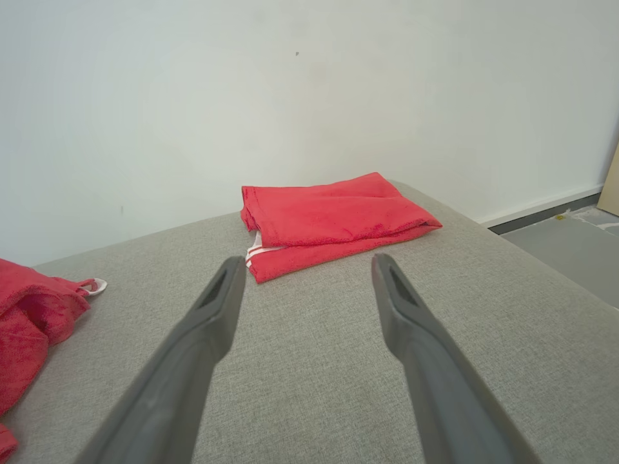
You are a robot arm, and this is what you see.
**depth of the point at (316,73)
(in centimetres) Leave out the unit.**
60.7

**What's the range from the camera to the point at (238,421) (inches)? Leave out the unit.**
7.8

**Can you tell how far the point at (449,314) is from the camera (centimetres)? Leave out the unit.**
24.9

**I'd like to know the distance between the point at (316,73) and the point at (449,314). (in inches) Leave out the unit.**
20.5

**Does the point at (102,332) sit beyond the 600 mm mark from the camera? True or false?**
false

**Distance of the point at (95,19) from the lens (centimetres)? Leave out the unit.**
49.5

